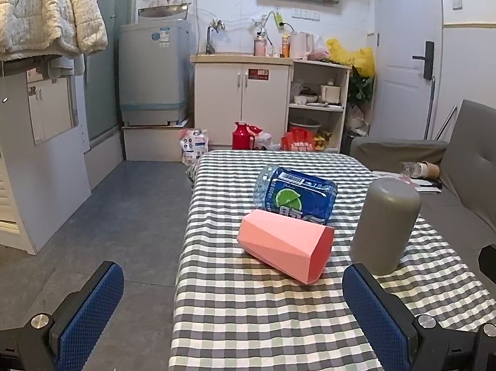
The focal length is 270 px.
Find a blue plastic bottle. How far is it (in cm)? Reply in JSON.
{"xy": [286, 192], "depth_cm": 36.2}
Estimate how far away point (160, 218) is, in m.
1.324
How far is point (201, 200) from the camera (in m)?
0.436
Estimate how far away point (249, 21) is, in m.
2.017
